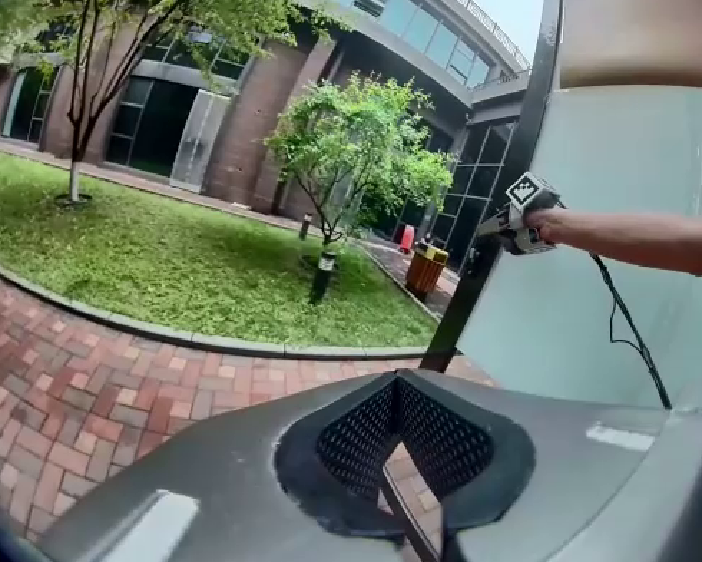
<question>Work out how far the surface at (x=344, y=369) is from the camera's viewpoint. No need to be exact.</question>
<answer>roughly 152 cm</answer>
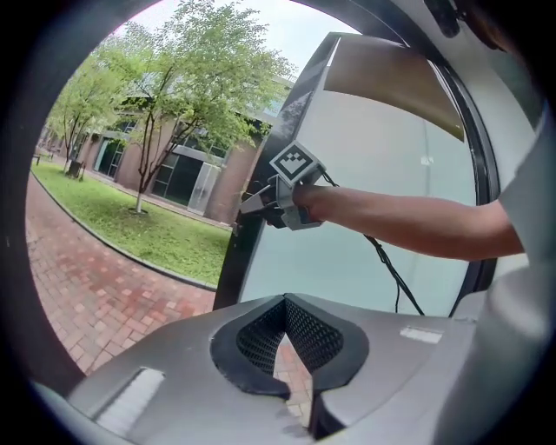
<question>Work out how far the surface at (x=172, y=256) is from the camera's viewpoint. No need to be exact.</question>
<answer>roughly 173 cm</answer>
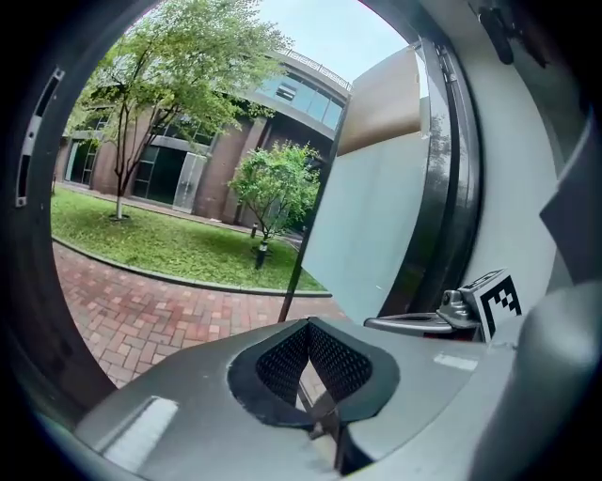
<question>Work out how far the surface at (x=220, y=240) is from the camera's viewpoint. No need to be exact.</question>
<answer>roughly 334 cm</answer>
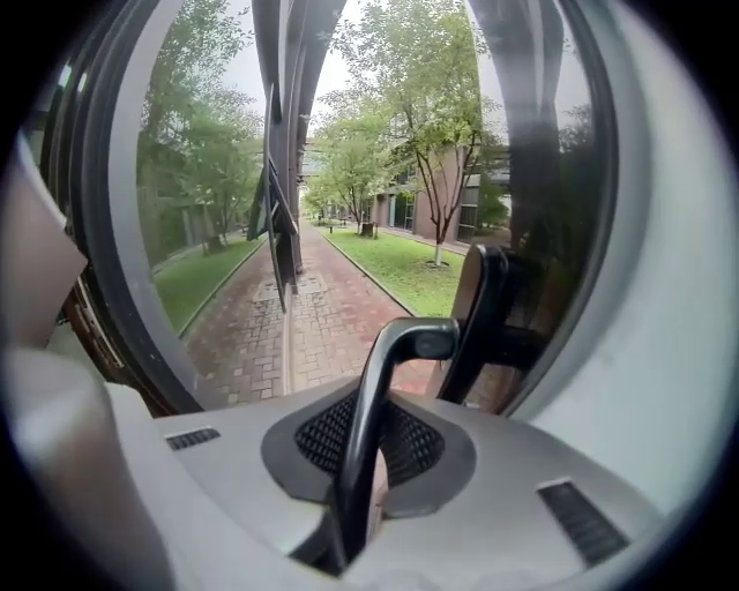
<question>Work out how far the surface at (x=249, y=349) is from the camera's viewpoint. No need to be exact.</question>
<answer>roughly 151 cm</answer>
